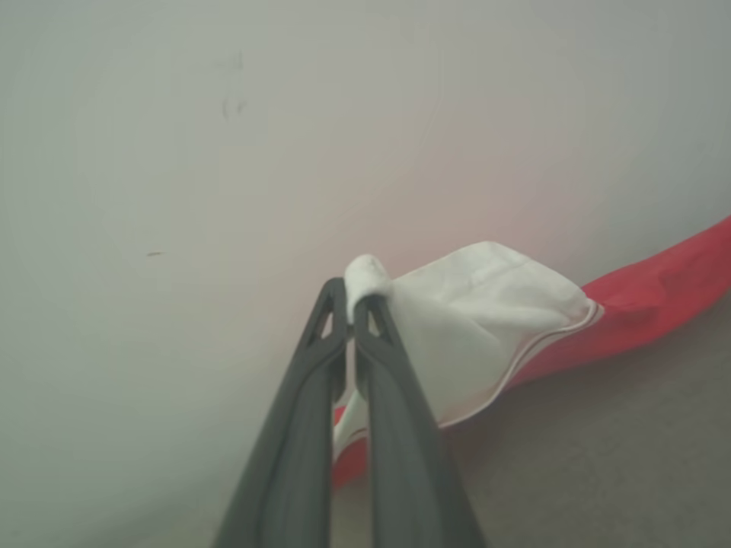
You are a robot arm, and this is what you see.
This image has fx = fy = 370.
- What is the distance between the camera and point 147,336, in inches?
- Depth: 14.5 in.
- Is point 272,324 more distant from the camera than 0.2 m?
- Yes.
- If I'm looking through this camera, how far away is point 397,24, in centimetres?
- Close to 31.6 cm.
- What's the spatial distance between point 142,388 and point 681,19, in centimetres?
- Just about 69.7 cm.
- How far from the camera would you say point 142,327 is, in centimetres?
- Approximately 36.4 cm.
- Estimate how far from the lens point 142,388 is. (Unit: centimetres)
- 38.8 cm or so.
